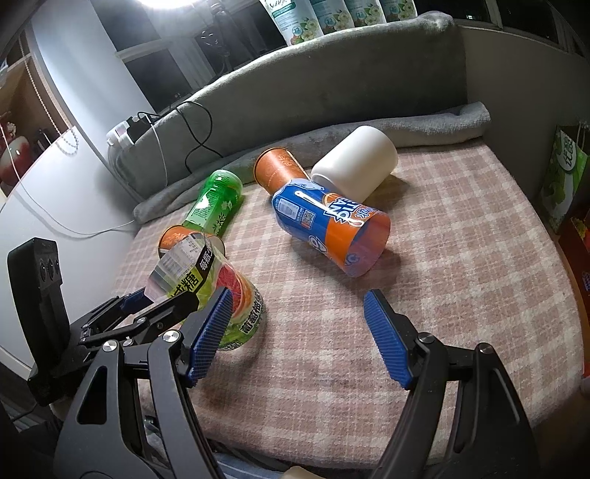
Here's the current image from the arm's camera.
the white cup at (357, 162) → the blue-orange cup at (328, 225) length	87 millimeters
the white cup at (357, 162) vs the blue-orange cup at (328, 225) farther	the white cup
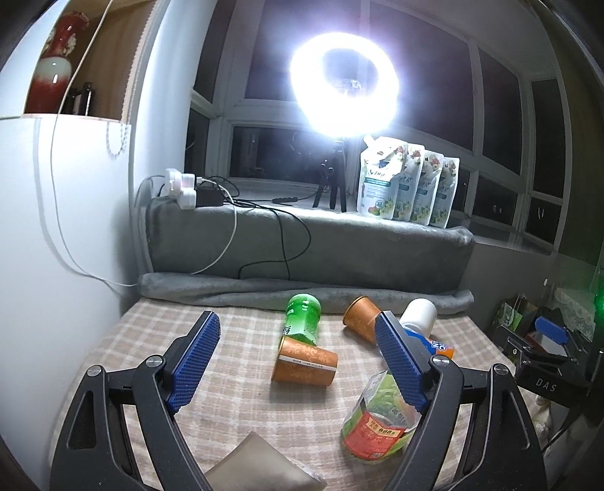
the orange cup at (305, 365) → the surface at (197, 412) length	157 millimeters
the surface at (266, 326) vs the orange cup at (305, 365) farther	the surface at (266, 326)
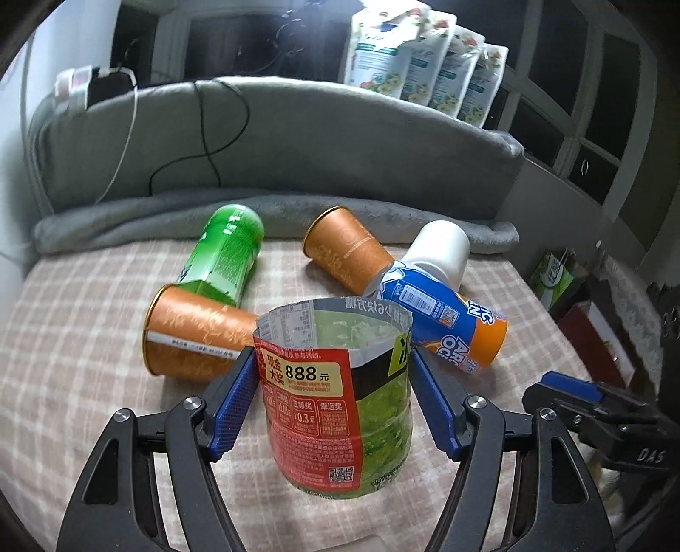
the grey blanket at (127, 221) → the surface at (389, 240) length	358 millimeters
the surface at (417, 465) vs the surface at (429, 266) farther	the surface at (429, 266)
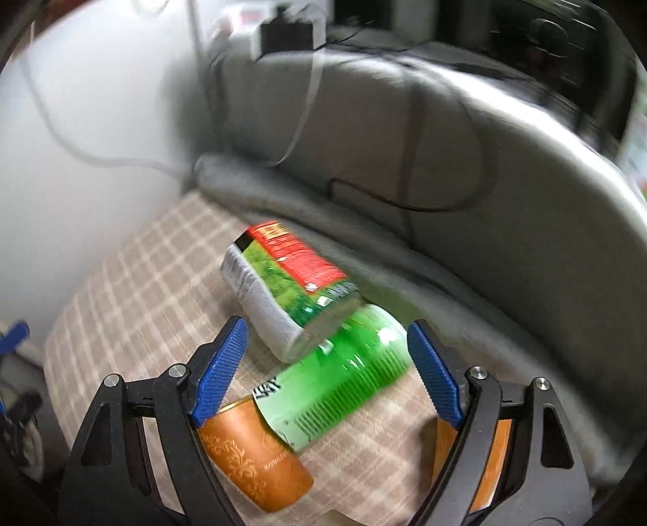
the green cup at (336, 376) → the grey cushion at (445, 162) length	156 millimeters
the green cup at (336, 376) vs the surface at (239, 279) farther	the surface at (239, 279)
